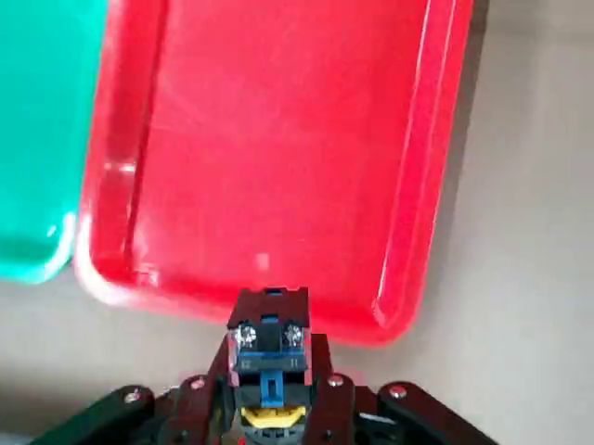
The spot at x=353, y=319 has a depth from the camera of 0.28 metres.
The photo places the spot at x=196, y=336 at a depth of 0.30 metres.
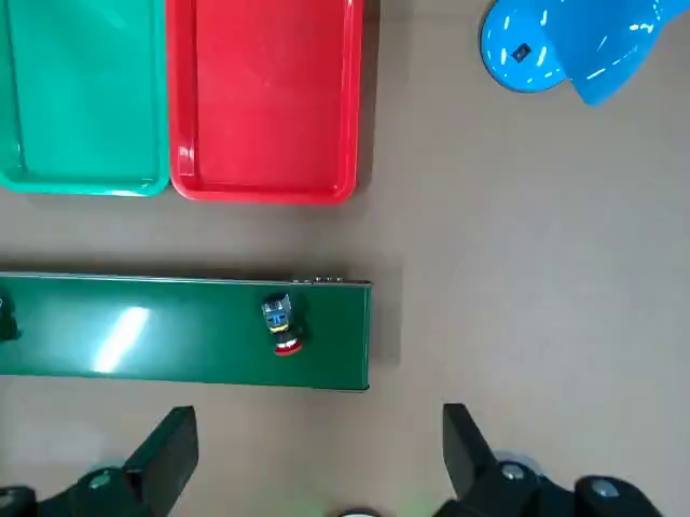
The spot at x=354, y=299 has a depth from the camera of 0.57 metres.
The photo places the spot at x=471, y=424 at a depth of 0.12 metres.
